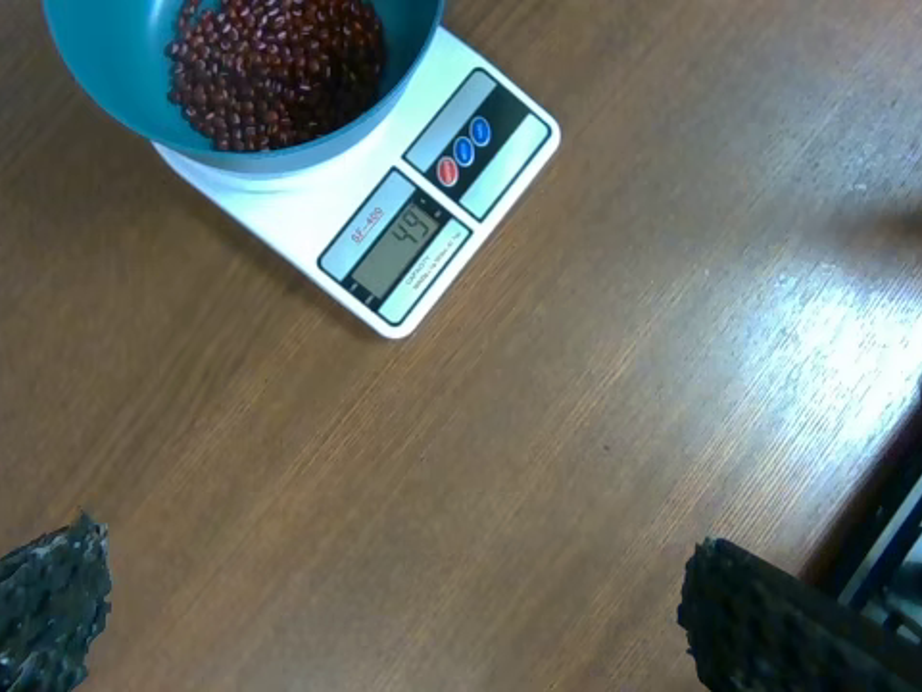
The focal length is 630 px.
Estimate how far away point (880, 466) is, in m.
0.345
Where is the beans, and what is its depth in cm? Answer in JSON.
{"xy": [271, 68], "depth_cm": 31.0}
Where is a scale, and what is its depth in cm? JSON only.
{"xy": [425, 222], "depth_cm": 33.3}
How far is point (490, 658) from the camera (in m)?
0.330
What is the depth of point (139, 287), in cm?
34.6
